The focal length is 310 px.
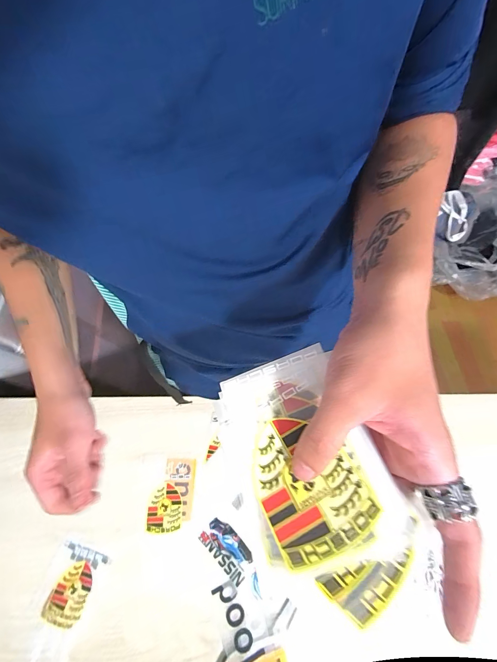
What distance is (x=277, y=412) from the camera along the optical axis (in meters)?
0.20

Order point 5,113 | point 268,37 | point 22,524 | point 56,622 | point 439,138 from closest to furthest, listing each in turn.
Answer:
1. point 268,37
2. point 5,113
3. point 439,138
4. point 56,622
5. point 22,524

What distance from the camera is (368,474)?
7.04 inches

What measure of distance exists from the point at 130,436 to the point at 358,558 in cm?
46.9

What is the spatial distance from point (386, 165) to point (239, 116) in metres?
0.15

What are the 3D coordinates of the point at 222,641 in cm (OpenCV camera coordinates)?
(-3.6, 43.3, 42.7)

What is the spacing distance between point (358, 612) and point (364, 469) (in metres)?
0.07

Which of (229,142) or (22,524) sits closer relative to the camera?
(229,142)

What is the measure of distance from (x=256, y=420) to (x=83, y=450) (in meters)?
0.20

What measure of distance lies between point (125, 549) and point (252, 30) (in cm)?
61.4

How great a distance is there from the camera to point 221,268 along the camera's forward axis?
0.26 m

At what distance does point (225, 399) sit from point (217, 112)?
178mm

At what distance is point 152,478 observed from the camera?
520 millimetres

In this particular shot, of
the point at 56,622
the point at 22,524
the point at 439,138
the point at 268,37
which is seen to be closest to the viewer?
the point at 268,37

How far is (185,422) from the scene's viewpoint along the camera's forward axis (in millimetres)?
563

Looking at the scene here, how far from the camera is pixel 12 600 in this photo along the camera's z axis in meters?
0.45

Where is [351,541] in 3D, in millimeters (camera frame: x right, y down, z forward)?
(55, 112, 164)

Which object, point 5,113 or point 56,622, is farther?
point 56,622

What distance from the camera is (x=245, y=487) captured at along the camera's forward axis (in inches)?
7.52

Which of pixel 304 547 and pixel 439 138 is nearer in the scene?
pixel 304 547

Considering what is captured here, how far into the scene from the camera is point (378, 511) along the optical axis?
0.554ft

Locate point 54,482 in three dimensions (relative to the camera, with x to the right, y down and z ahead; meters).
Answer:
(-0.187, 0.147, 0.297)

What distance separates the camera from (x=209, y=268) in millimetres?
258
